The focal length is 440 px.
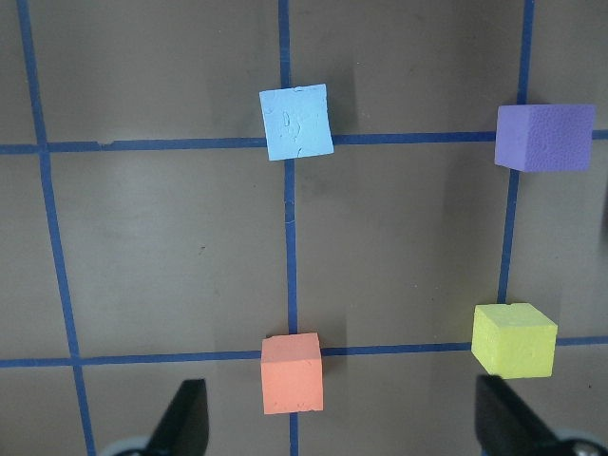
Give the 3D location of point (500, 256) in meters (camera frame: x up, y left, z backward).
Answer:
(-0.031, -0.212, -0.483)

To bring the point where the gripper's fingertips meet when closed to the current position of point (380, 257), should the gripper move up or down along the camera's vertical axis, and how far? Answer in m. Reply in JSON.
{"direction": "up", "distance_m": 0.025}

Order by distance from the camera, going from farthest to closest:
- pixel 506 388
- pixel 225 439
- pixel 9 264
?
pixel 225 439, pixel 9 264, pixel 506 388

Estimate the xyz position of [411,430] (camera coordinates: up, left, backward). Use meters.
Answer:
(-0.245, -0.128, -0.534)

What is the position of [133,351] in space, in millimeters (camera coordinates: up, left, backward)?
(-137, 192, -493)

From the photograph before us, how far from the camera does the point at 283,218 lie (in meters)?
0.462

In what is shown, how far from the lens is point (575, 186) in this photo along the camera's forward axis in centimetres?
46.7

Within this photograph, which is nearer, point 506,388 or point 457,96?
point 506,388

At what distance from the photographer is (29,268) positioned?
46.4 centimetres

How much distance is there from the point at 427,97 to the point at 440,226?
0.134 m

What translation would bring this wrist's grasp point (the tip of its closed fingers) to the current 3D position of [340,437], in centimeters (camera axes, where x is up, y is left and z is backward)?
(-19.5, -3.0, -37.2)

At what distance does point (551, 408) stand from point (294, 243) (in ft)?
1.235

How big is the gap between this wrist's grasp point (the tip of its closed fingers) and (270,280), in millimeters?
323

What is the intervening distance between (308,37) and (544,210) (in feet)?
1.001

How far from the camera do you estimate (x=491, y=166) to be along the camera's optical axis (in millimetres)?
458

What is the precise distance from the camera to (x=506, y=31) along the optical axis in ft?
1.395

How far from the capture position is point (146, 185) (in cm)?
44.8

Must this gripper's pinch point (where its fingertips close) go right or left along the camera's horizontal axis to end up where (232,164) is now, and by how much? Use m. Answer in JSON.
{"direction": "left", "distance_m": 0.086}

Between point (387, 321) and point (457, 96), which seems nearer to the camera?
point (457, 96)

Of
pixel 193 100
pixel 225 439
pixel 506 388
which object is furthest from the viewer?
pixel 225 439

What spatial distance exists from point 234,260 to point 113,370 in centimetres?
19.0

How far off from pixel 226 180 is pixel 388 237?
180 mm

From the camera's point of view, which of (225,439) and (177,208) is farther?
(225,439)

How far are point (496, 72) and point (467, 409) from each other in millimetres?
383

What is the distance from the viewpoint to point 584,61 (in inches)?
17.11

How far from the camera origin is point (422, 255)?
18.85 inches

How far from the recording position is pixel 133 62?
16.48 inches
